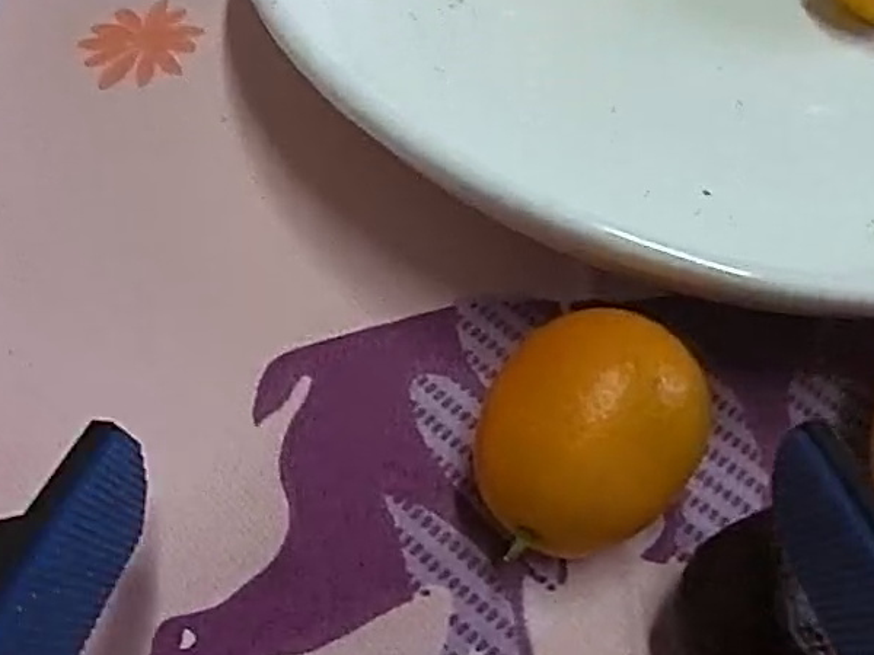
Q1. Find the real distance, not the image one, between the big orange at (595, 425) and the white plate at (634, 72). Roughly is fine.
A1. They're about 11 cm apart.

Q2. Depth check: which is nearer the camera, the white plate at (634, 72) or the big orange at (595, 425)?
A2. The nearer one is the big orange.

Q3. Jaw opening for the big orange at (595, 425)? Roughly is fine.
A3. 4 cm

